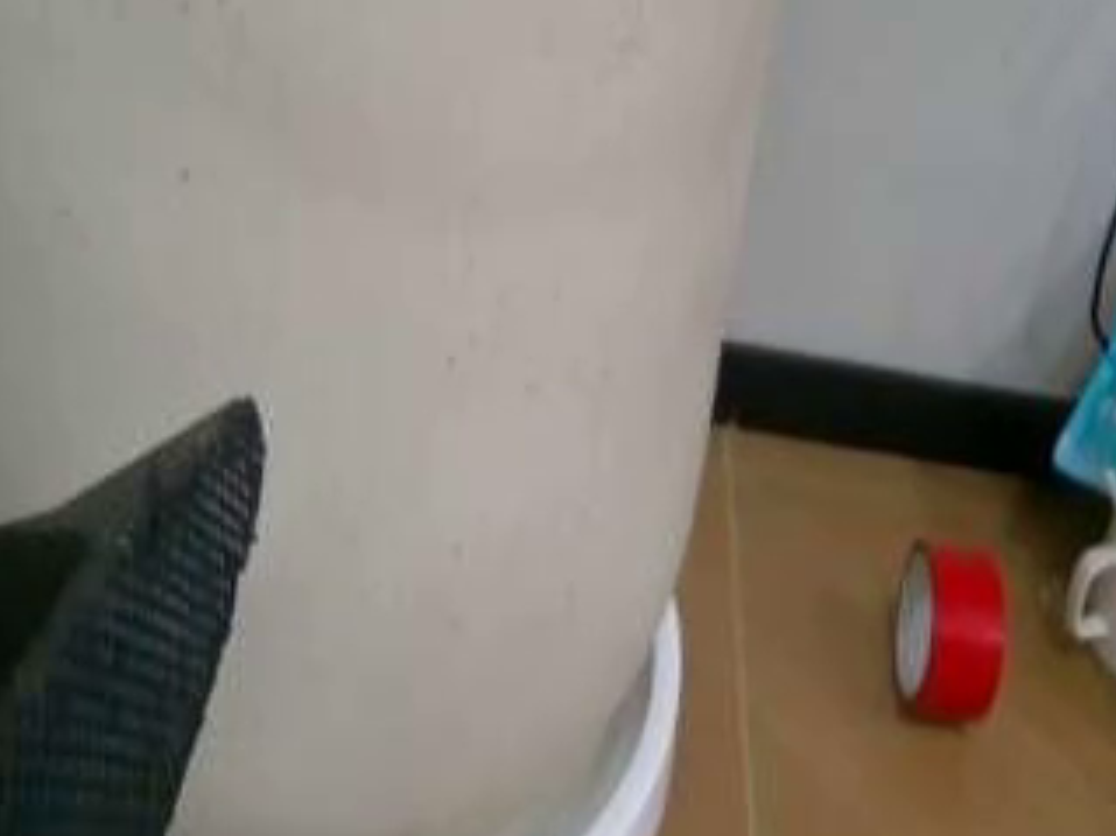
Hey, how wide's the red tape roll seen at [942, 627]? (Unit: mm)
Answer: 76 mm
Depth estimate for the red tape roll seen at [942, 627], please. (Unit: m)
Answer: 0.754 m
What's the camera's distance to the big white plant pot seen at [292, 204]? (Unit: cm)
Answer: 32.8 cm
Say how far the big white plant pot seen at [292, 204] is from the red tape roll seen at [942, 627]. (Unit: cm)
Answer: 54.7 cm
